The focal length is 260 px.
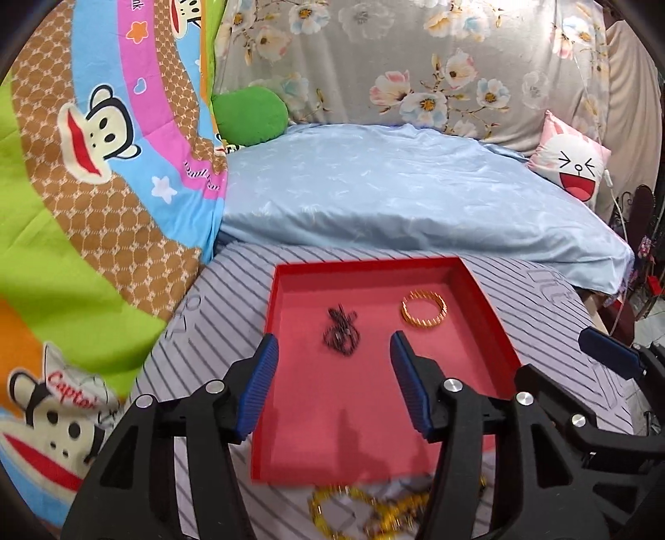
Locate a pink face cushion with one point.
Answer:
(573, 162)

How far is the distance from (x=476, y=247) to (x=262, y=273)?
1.240 ft

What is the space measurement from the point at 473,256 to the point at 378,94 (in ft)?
2.93

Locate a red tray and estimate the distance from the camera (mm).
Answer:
(491,315), 239 mm

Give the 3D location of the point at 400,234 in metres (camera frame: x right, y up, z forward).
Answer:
(0.119, 0.063, 0.438)

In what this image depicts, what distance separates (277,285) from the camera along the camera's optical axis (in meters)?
0.29

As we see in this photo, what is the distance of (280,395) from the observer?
226 millimetres

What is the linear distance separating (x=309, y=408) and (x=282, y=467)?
65mm

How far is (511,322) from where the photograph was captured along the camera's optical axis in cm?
27.9

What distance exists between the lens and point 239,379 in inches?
3.20

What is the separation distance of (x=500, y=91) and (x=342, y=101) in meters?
0.74

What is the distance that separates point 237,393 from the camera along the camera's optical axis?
0.243ft

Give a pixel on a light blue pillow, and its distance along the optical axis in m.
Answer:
(395, 199), 0.472 m

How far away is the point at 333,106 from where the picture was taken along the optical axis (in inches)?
37.76

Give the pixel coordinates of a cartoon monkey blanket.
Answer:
(83, 165)

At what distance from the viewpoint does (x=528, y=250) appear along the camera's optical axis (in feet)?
1.37

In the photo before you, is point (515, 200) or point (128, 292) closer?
point (128, 292)

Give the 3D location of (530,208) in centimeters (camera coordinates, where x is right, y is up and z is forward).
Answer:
(50.1, 15.7, 49.2)

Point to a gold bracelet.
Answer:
(423,314)

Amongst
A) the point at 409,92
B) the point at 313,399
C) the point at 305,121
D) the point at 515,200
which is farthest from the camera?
the point at 305,121

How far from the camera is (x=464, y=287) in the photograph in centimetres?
29.7

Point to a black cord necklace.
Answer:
[341, 330]

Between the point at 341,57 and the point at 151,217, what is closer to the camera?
the point at 151,217
